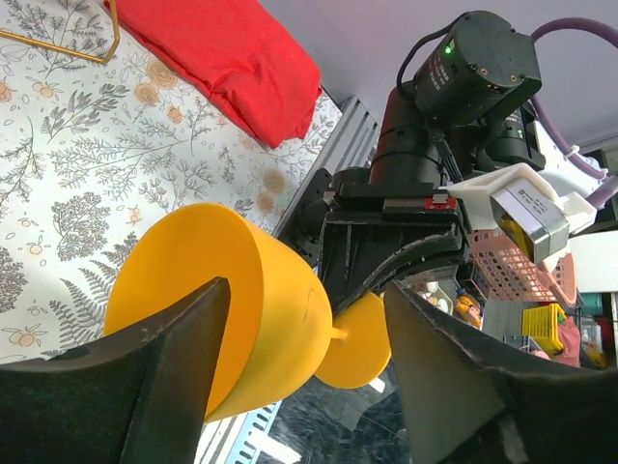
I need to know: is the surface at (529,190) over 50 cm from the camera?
No

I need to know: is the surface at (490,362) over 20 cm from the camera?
No

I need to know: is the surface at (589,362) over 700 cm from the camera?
No

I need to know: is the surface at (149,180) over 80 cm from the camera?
No

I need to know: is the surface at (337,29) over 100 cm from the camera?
No

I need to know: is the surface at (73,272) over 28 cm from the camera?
Yes

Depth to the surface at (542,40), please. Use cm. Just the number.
56.0

